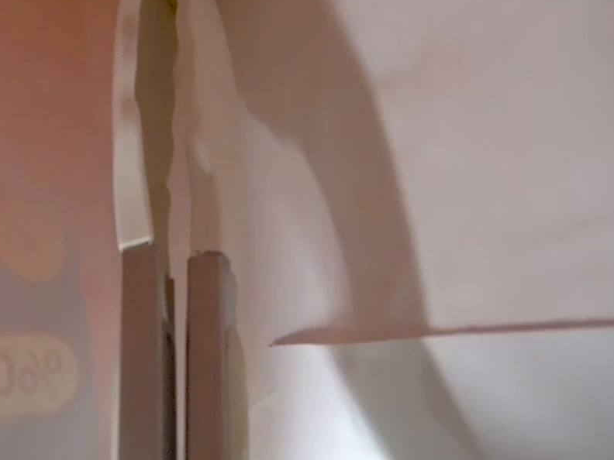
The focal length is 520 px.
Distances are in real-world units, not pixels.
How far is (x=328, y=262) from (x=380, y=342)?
0.024m

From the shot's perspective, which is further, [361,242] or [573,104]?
[361,242]

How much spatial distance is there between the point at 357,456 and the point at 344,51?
0.331 ft

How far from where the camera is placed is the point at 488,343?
0.128 m

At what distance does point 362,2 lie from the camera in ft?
0.441

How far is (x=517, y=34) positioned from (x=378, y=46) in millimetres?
28

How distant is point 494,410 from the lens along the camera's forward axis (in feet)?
0.424

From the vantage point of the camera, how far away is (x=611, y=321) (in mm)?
116

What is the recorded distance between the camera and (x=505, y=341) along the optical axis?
126 millimetres

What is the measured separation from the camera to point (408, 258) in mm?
135

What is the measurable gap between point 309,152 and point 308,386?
0.063 metres

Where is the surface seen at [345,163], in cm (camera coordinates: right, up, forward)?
(0.8, 1.5, 14.0)

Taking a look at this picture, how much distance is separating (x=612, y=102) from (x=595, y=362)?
47mm

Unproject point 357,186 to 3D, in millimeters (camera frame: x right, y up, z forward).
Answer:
(11, 10, 139)

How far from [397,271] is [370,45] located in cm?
5.1

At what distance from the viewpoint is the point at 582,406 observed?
12.0 centimetres

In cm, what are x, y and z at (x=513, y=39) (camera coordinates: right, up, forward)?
(3.9, 3.5, 11.9)

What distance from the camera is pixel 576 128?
0.380ft

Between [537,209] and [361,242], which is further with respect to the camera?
[361,242]

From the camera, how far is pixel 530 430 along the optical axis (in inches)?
4.96
